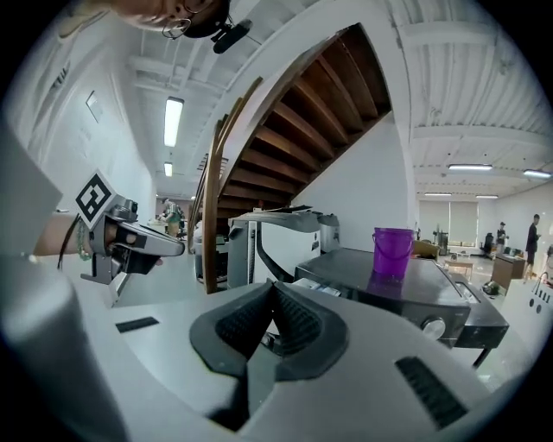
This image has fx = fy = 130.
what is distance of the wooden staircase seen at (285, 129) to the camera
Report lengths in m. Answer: 1.17
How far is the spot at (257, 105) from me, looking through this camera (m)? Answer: 1.04
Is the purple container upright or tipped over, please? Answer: It is upright.
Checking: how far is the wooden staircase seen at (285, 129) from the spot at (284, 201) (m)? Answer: 1.31
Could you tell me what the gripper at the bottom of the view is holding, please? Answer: The gripper doesn't appear to be holding anything.
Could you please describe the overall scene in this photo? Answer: This is a wide, fisheye view of a bright indoor space with white walls, a white ceiling and long ceiling lights. A wooden staircase rises behind some grey and dark equipment, with a purple bucket resting on a dark surface. Part of a person's face shows at the top, a hand-held device with a black-and-white marker is on the left, and more people stand in the background on the right.
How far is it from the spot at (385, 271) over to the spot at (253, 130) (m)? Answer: 1.30
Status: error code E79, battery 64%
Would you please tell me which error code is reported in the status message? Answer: The reported error code is E79.
